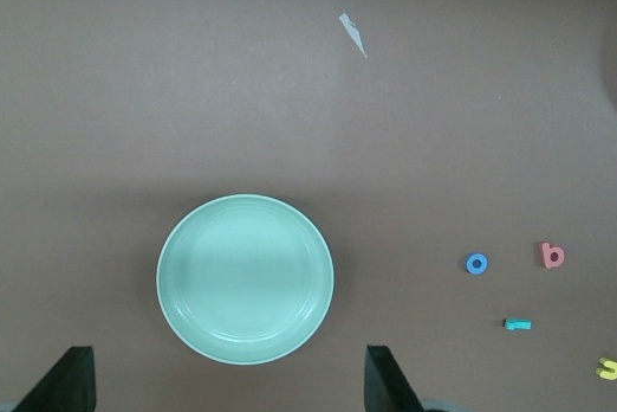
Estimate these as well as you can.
### Forward distance along the approach axis, fingertips to the green plate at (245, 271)?
36.7 cm

